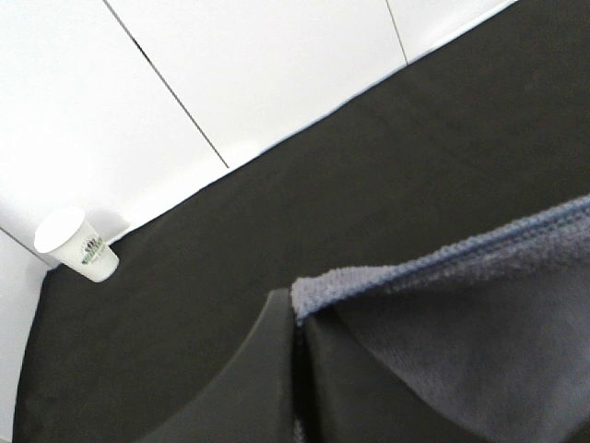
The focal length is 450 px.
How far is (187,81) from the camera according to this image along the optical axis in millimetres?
742

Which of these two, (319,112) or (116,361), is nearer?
(116,361)

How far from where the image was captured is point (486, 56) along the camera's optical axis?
2.471 feet

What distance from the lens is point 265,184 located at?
0.788 meters

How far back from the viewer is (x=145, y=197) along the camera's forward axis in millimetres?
843

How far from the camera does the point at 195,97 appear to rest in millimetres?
762

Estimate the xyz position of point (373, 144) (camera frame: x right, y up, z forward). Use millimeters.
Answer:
(128, 91, 725)

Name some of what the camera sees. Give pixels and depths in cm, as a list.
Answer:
- paper cup (79,245): 75.3 cm

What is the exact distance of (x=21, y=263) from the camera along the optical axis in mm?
867

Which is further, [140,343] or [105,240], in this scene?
[105,240]

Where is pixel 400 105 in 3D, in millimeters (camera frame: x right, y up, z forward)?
(180, 160, 763)

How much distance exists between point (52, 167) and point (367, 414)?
2.683ft

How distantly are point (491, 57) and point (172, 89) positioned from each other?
1.707ft

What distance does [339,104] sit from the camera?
0.854m

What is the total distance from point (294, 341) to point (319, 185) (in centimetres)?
62.1

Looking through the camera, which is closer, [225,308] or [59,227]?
[225,308]

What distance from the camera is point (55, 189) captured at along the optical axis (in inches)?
31.14

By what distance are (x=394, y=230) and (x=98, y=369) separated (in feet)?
1.534
